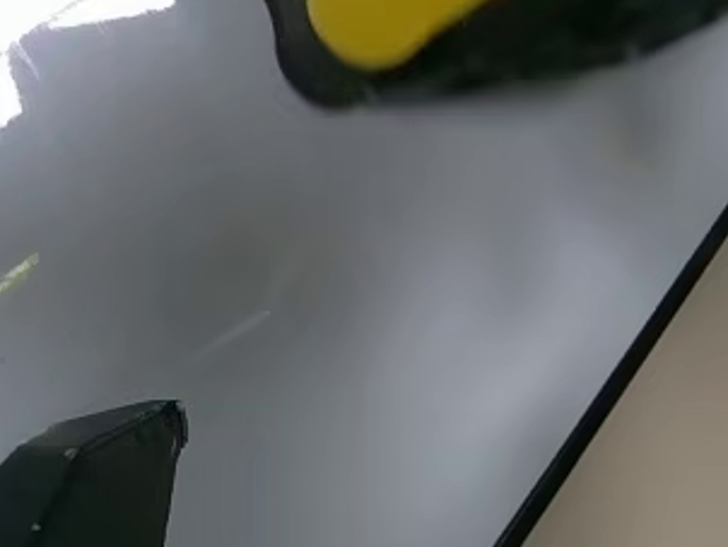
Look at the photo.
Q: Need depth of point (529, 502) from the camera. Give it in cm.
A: Point (529, 502) sits about 16.7 centimeters away.
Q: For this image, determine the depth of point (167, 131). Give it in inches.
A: That's 5.5 inches.
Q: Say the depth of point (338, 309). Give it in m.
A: About 0.152 meters from the camera.
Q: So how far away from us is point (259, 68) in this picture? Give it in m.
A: It's roughly 0.151 meters from the lens.
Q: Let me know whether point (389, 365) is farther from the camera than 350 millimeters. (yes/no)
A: no
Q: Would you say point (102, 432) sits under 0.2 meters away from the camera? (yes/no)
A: yes
